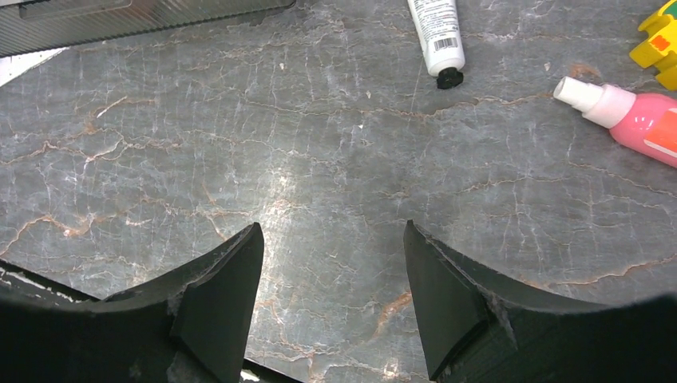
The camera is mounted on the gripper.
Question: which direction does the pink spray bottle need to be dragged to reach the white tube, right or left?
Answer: left

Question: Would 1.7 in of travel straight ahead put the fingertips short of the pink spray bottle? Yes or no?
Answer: yes

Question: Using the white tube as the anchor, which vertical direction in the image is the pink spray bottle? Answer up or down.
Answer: down

